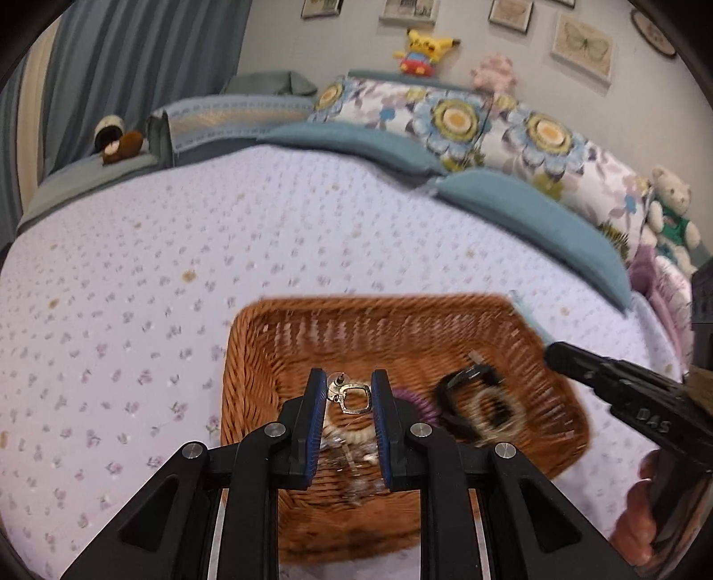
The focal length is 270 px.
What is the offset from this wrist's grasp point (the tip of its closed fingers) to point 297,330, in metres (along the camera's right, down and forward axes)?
(-0.045, -0.014, 0.096)

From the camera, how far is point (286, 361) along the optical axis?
23.4 centimetres

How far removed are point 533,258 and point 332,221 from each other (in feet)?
1.480

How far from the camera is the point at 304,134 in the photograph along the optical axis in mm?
773

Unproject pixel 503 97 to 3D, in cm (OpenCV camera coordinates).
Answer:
(53.5, -72.8, 64.6)

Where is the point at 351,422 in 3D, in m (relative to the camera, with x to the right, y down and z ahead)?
(0.000, 0.088, 0.194)

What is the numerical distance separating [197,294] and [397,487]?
0.986 feet

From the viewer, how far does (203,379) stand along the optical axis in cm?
21.3

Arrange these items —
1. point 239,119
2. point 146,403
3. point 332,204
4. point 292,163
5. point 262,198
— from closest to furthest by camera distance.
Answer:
point 146,403 < point 262,198 < point 332,204 < point 292,163 < point 239,119

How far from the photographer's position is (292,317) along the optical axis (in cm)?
22.2

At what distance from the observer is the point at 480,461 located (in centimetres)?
6.8

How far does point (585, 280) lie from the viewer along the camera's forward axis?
0.501m

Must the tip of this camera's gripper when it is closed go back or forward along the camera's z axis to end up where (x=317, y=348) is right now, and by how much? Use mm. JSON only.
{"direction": "forward", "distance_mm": 108}

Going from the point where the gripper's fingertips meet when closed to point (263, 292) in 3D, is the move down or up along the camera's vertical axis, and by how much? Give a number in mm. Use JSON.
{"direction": "up", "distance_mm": 50}

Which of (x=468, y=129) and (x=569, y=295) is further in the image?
(x=468, y=129)

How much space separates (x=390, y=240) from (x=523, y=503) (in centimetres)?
48.0

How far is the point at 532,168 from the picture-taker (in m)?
0.626

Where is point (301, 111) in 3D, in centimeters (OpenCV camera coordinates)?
(-21.4, -84.5, 97.7)

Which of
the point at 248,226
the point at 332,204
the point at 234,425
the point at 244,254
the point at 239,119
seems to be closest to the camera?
the point at 234,425

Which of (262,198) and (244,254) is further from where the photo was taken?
(262,198)

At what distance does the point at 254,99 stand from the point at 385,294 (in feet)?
3.376

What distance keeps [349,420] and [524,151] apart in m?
0.892

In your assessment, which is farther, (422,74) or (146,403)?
(422,74)

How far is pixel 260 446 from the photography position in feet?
0.232

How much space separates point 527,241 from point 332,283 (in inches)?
21.27

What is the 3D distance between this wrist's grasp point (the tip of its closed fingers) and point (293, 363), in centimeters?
11.9

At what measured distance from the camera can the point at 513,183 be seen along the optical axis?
1.975 feet
